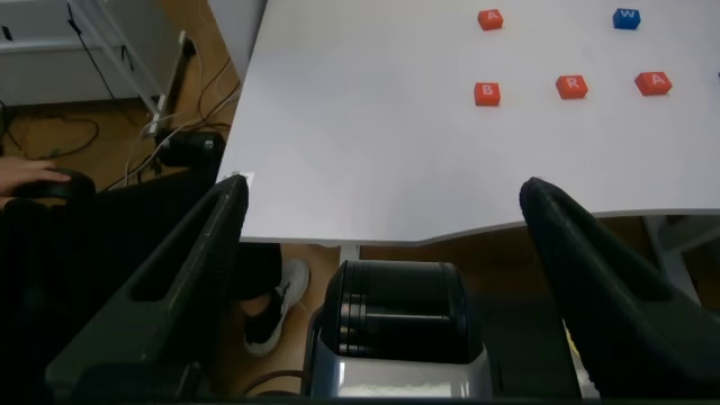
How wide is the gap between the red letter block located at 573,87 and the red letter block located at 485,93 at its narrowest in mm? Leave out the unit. 85
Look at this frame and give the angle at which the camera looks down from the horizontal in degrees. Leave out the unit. 60
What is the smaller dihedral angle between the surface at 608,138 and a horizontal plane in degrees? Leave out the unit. 0
